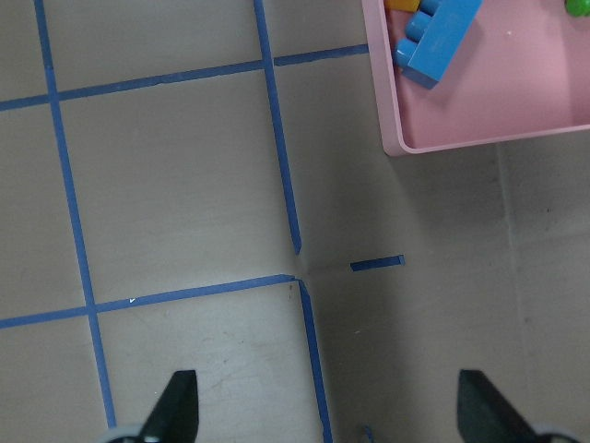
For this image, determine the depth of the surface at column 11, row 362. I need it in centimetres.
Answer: 48.2 centimetres
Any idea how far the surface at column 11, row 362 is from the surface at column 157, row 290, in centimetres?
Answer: 18.5 centimetres
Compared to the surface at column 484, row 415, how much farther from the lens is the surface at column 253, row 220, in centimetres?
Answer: 35.5 centimetres
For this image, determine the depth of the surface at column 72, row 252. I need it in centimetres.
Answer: 47.9 centimetres
